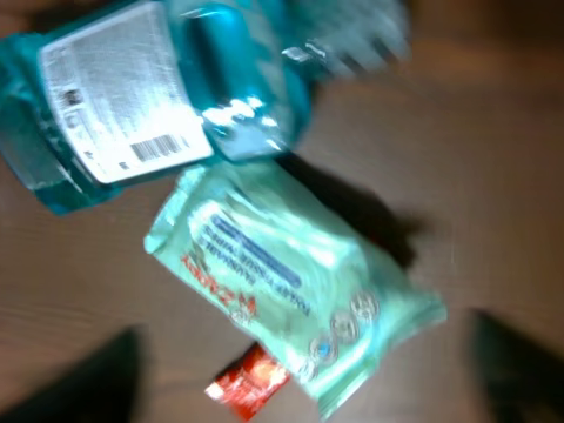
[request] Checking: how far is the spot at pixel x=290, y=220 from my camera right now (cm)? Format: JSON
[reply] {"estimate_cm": 16.5}
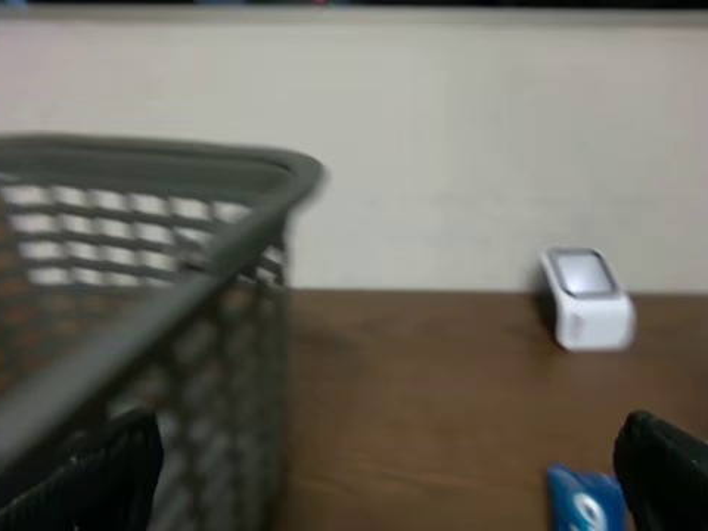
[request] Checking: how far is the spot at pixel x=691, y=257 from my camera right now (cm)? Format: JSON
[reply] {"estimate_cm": 65.6}
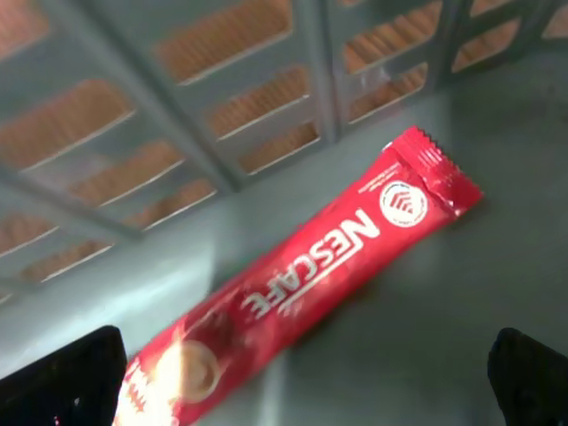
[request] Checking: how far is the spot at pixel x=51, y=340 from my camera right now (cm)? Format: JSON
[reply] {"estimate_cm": 13.5}
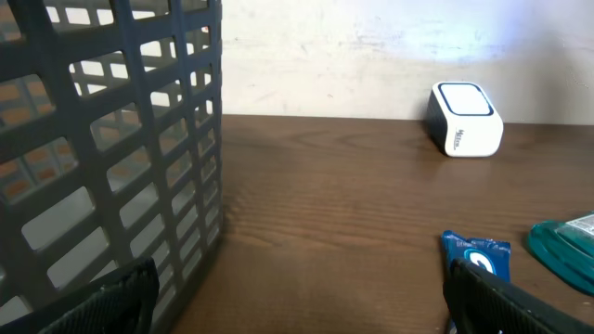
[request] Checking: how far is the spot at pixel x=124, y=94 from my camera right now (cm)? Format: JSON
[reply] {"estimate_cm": 13.0}
